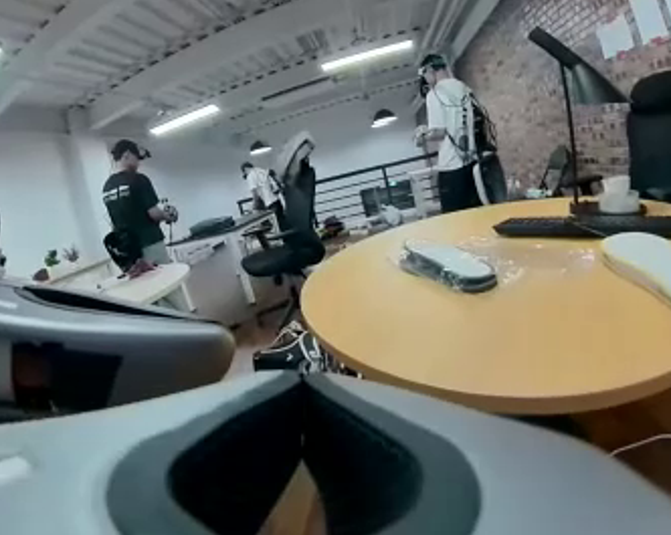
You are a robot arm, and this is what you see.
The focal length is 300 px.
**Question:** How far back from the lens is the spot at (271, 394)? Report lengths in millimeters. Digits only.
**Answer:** 94

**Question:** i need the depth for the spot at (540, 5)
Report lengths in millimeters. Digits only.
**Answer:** 1730

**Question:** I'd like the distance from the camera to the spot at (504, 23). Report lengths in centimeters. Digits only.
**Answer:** 237.9

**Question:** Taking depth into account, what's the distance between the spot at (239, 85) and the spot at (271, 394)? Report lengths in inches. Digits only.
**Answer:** 217.9

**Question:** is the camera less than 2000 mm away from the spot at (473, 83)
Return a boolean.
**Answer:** false

